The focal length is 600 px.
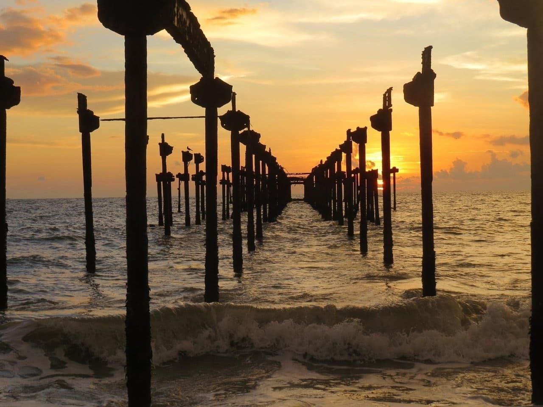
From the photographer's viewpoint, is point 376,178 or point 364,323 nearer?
point 364,323

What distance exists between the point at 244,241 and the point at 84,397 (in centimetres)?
1608

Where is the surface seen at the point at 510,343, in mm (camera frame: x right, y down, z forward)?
(2908, 1700, 7238)

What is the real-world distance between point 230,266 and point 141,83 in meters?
10.9

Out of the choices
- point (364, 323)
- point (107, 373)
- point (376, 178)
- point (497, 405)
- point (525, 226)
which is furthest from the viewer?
point (525, 226)

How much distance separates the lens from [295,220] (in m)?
35.7

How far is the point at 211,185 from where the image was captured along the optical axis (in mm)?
8953

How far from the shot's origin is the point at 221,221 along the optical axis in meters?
36.2

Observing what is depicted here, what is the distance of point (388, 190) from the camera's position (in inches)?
582

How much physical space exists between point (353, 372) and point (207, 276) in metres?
3.05

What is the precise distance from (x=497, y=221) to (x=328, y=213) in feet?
34.1

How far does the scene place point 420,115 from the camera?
8.97m

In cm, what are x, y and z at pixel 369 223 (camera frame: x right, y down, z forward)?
(551, 114, 3356)

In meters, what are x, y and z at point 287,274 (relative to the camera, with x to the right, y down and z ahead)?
(0.37, 1.61, 13.51)

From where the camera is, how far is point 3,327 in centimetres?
737

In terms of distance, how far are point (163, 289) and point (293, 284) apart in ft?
8.51

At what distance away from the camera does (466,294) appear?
10898 millimetres

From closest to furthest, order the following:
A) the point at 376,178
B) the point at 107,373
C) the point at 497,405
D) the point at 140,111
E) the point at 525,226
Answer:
the point at 140,111
the point at 497,405
the point at 107,373
the point at 376,178
the point at 525,226

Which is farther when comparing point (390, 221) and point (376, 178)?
point (376, 178)

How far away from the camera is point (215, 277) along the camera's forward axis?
8906 millimetres

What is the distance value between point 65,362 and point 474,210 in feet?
175

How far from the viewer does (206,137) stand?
880 cm

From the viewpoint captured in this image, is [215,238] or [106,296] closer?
[215,238]
